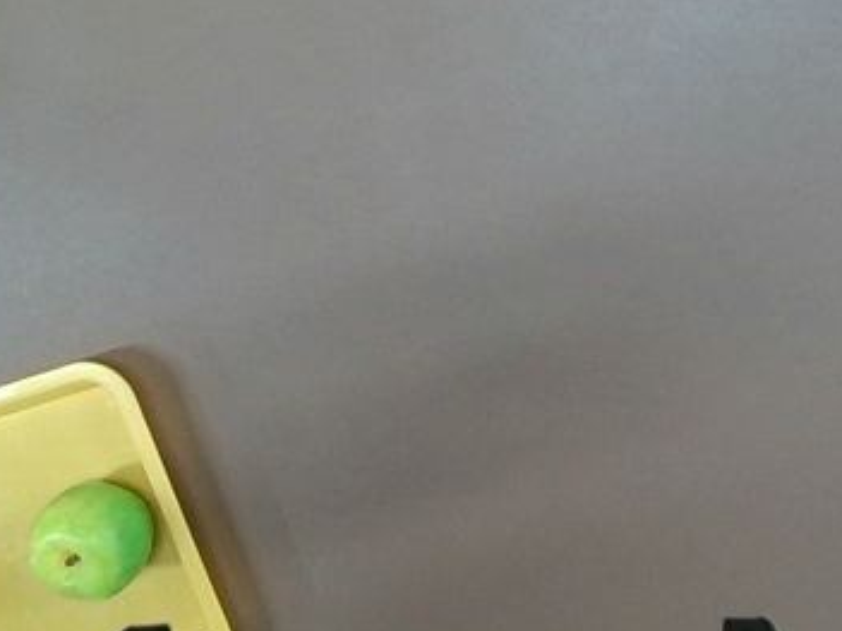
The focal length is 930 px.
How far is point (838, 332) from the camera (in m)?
0.621
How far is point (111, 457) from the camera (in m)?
0.694
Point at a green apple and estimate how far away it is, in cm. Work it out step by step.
Position in the image: (92, 536)
Endpoints: (91, 483), (91, 598)
Span in the image = 598 − 483 = 115 px
Actual span ≈ 7.9 cm
Distance = focal length × actual span / span in the image = 930 × 7.9 / 115 = 63.9 cm
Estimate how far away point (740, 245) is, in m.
0.616
